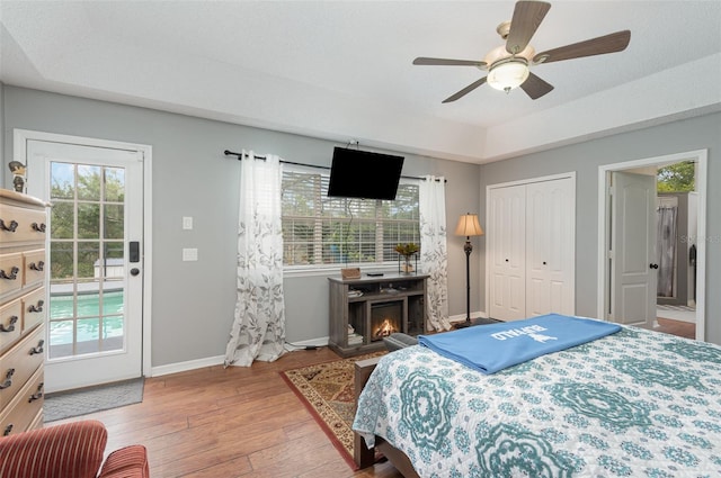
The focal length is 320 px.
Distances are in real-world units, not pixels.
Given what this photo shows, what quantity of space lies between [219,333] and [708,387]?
353 cm

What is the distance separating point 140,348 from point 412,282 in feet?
10.0

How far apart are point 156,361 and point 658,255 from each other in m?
8.10

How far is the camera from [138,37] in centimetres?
247

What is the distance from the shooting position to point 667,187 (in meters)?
6.11

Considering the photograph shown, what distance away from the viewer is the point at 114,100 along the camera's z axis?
2826 millimetres

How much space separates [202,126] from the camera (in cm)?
325

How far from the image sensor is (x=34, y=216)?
1629 mm

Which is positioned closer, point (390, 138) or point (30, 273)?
point (30, 273)

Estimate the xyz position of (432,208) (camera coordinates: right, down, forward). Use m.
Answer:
(1.02, -0.43, 4.62)

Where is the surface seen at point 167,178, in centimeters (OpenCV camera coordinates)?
(-184, -58, 309)

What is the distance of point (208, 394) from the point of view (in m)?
2.71

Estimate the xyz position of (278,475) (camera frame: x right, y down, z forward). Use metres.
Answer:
(-0.45, 1.31, 1.80)

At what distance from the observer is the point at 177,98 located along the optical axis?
286cm

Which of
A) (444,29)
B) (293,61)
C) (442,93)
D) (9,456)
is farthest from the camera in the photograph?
(442,93)

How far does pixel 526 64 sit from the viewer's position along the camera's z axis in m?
2.02

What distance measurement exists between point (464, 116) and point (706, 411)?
366 cm

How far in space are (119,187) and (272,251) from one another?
4.85ft

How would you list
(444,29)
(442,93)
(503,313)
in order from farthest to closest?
(503,313) → (442,93) → (444,29)

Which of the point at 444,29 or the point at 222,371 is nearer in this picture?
the point at 444,29

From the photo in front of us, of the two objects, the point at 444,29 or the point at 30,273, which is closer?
the point at 30,273

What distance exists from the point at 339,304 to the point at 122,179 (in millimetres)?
2433

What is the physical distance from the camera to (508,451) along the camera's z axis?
1041 mm
